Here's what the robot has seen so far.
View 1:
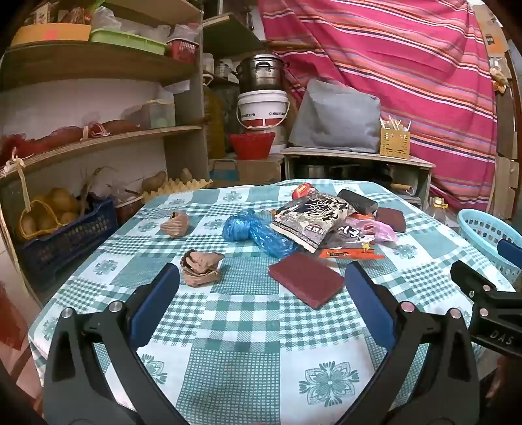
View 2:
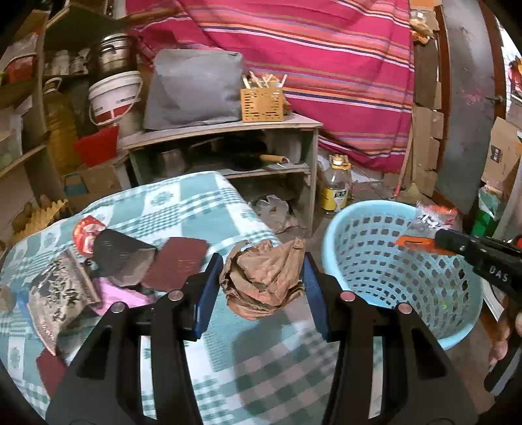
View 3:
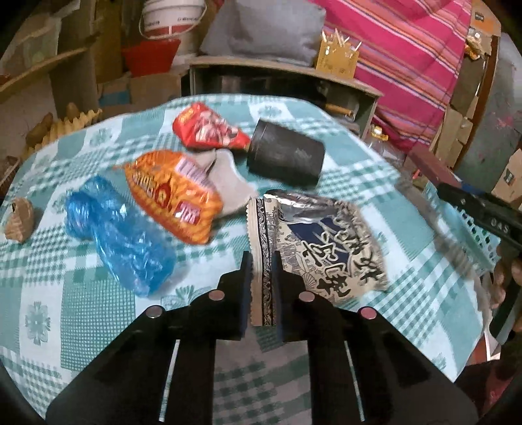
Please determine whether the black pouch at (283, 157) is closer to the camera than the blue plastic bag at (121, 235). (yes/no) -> No
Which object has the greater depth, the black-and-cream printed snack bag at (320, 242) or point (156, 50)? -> point (156, 50)
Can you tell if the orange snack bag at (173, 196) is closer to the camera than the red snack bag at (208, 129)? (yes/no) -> Yes
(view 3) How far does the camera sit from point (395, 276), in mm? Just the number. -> 142
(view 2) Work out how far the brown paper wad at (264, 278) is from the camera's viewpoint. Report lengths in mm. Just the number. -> 93
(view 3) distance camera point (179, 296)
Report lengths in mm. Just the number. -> 119
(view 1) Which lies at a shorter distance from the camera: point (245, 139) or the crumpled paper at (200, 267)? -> crumpled paper at (200, 267)
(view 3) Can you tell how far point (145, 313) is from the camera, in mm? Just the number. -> 62
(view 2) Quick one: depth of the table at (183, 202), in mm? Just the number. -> 352
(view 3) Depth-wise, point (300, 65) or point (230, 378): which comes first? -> point (230, 378)
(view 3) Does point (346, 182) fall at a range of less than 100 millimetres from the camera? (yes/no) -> No
